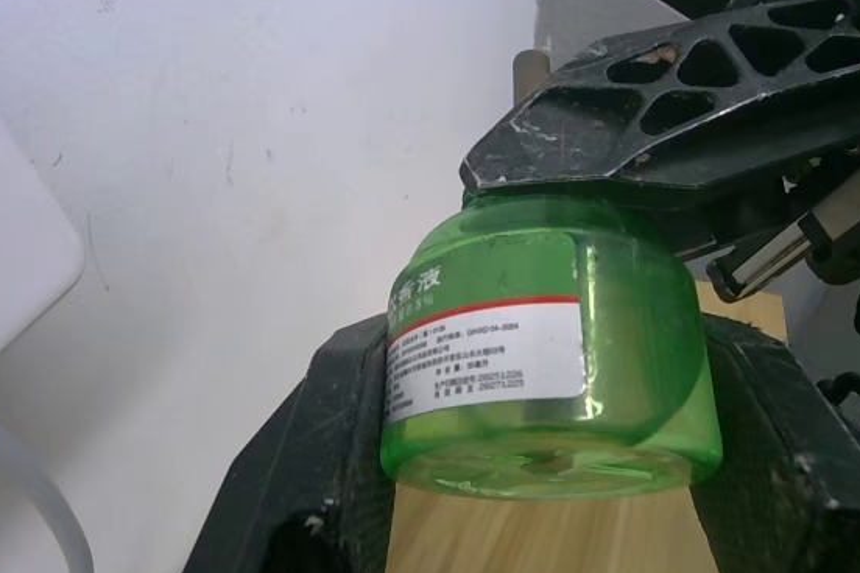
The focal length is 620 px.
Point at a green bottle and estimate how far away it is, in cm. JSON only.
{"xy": [547, 360], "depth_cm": 6.3}
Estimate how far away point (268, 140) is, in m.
0.30
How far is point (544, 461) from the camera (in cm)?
6.9
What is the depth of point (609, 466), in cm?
7.0
